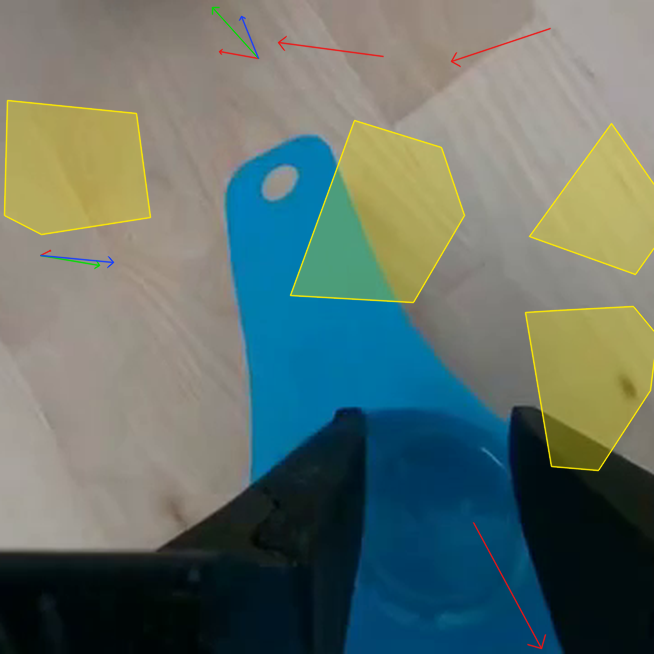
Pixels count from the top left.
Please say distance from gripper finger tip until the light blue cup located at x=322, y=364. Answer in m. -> Approx. 0.041 meters
